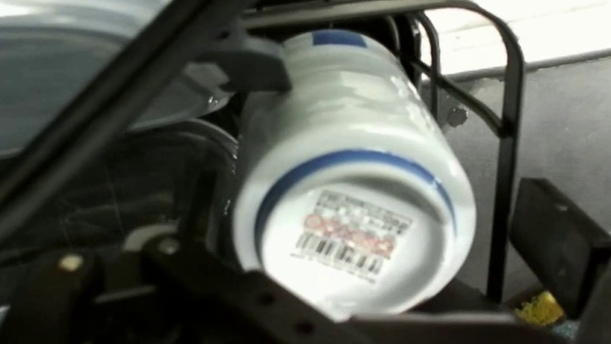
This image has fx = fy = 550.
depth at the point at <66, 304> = 3.7 inches
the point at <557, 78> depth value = 11.6 inches
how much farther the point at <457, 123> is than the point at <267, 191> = 6.0 inches
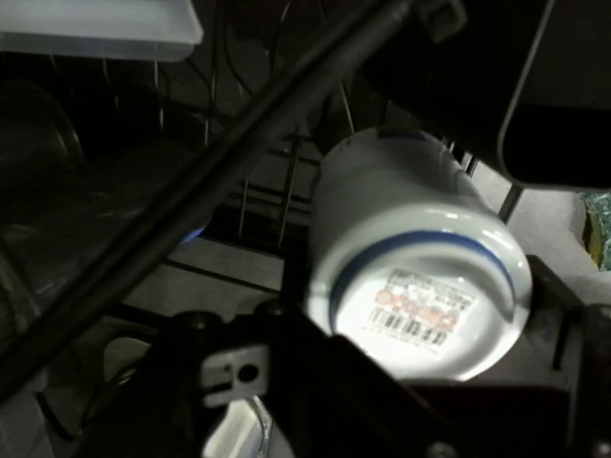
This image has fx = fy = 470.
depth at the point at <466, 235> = 5.2 inches
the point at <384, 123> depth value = 10.7 inches
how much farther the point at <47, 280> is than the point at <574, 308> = 2.7 inches
